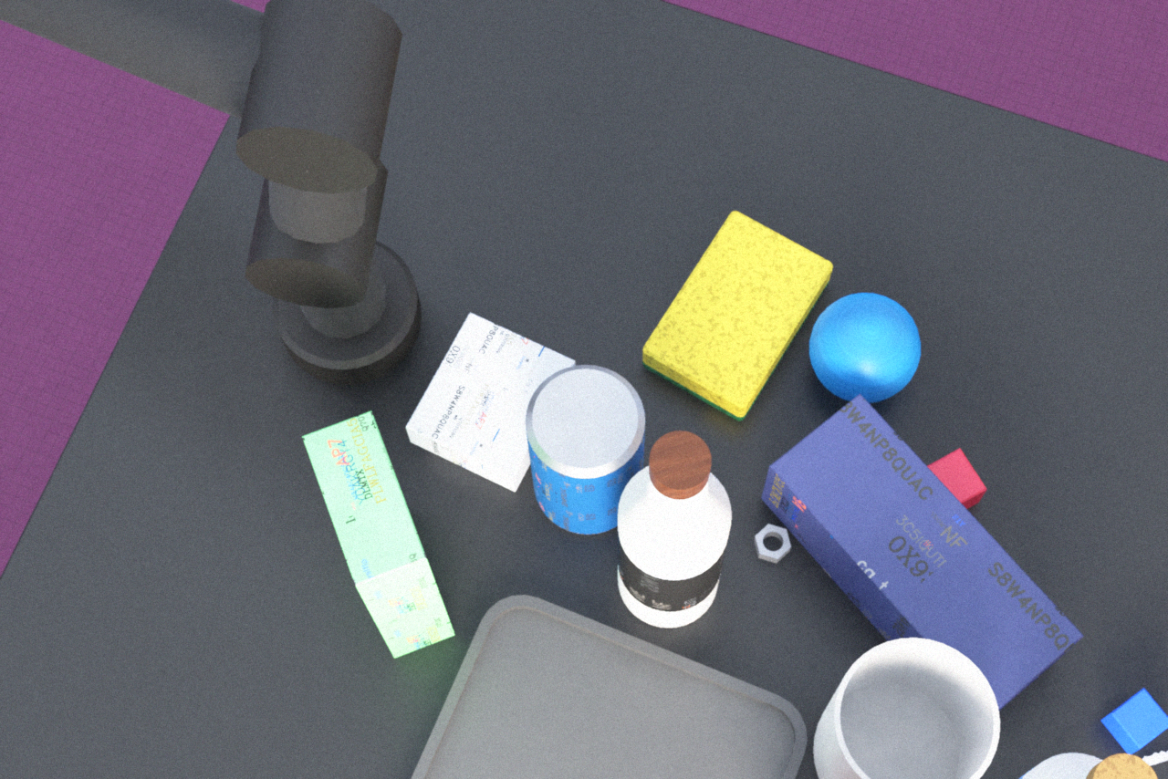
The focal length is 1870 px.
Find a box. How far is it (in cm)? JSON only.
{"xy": [378, 534], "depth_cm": 94.9}
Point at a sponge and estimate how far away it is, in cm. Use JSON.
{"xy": [736, 315], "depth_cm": 114.8}
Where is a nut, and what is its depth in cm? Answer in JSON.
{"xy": [777, 534], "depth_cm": 112.0}
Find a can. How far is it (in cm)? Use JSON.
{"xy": [584, 445], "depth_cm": 102.1}
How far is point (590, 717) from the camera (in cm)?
108.9
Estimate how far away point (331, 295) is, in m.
1.04
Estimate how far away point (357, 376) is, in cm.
114.9
